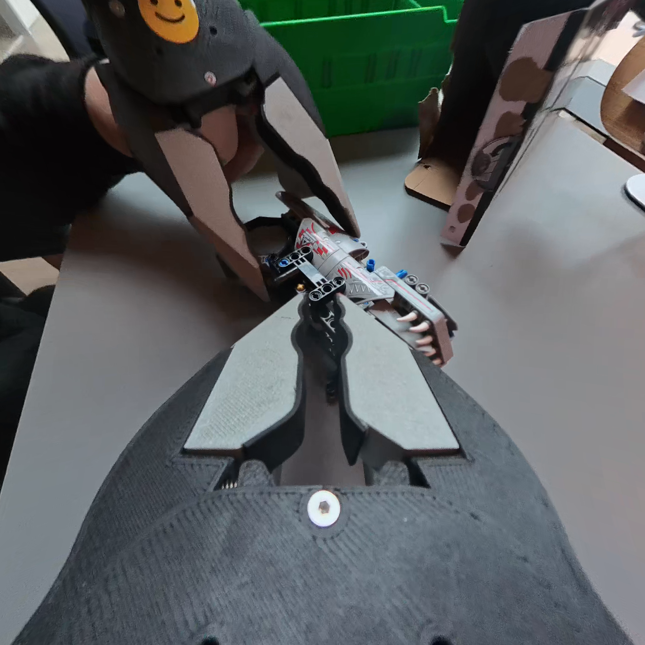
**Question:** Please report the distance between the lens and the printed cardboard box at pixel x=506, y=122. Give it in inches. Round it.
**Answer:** 6 inches

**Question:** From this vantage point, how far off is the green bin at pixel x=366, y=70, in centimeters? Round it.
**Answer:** 28 centimeters

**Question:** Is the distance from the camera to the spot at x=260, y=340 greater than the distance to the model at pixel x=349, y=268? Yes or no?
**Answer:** no

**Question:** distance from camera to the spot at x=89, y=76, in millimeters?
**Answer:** 179 millimeters

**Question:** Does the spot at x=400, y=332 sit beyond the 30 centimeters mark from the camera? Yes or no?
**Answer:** no

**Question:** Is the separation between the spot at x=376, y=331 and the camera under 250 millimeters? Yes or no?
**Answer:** yes

